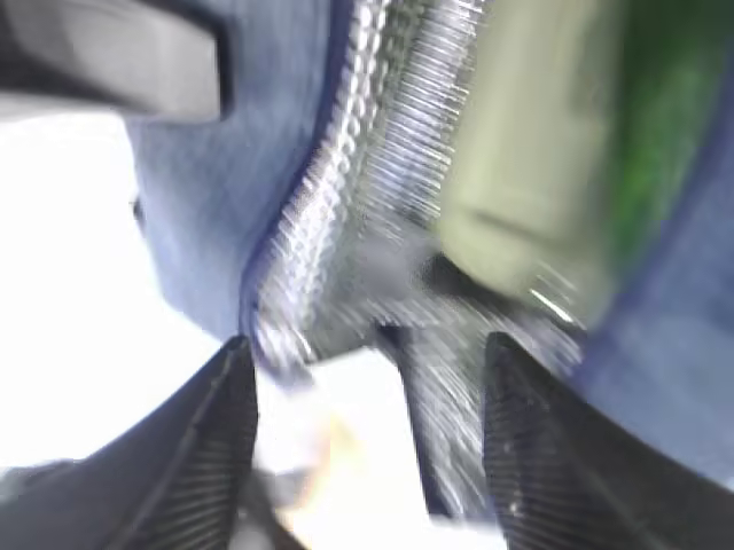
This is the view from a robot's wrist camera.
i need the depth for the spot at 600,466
2.8 inches.
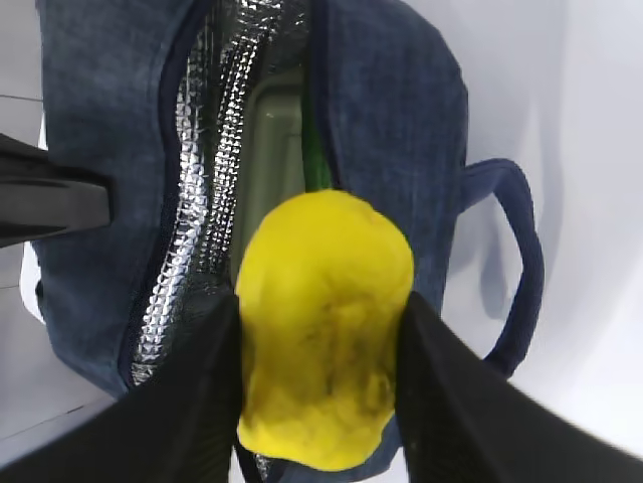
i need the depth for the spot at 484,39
11.4 inches.
